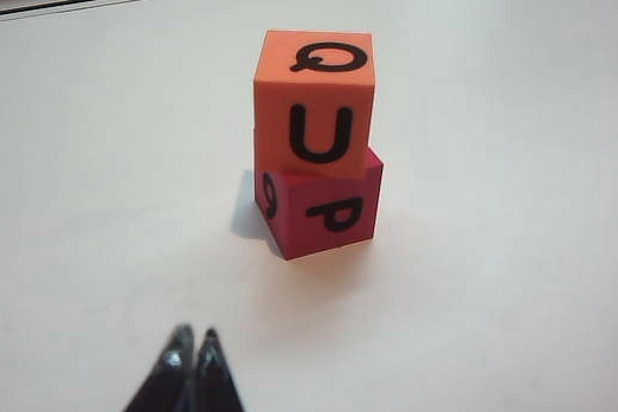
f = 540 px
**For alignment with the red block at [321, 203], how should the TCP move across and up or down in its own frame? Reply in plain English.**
The in-plane displacement from the gripper axis to the red block at [321, 203] amounts to 4.3 centimetres to the right and 7.8 centimetres down.

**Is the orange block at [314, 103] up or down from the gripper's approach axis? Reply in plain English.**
In the tool frame, pointing straight at the orange block at [314, 103] requires the gripper to move down.

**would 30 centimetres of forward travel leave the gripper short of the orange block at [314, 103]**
nope

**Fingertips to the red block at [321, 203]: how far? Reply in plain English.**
From the fingertips, the distance to the red block at [321, 203] comes to 17.5 centimetres.

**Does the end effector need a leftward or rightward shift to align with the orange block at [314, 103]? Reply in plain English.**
For alignment with the orange block at [314, 103], the direction of travel is right.

